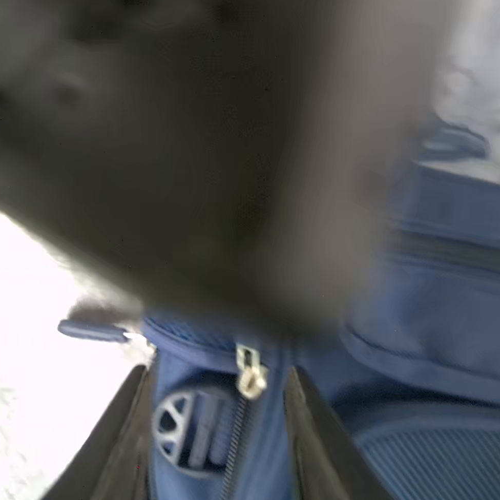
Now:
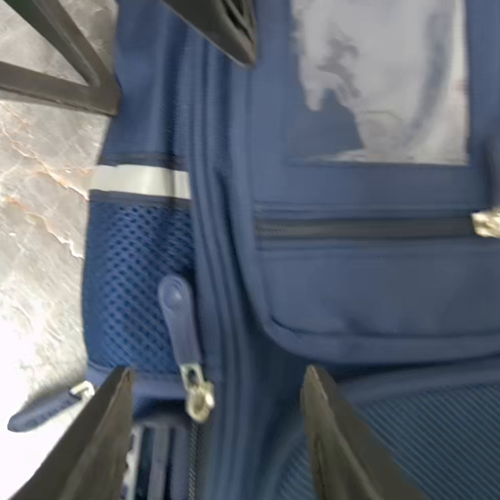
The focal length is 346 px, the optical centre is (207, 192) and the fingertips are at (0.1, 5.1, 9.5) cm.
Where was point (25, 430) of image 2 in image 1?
[73, 336]
